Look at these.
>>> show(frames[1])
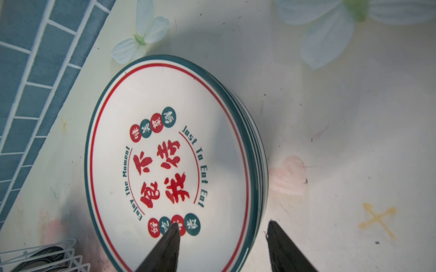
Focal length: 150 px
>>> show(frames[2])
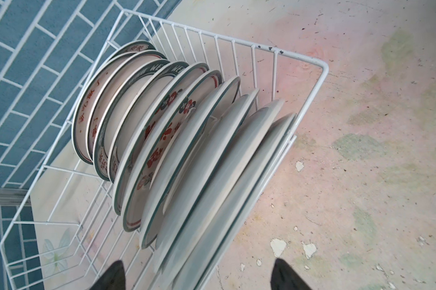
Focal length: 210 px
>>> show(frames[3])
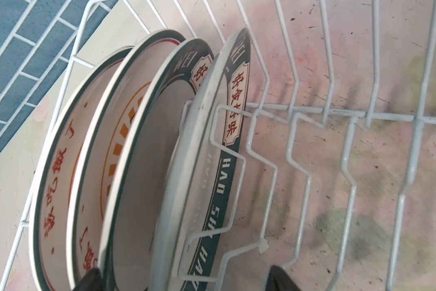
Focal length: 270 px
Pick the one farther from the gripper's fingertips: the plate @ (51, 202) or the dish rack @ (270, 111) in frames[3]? the dish rack
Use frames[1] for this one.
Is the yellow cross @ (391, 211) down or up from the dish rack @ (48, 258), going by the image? up
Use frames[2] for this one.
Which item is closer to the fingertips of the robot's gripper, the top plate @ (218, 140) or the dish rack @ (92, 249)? the top plate
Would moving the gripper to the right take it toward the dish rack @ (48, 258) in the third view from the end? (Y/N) N
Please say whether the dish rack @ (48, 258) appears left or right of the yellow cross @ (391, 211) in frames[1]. left
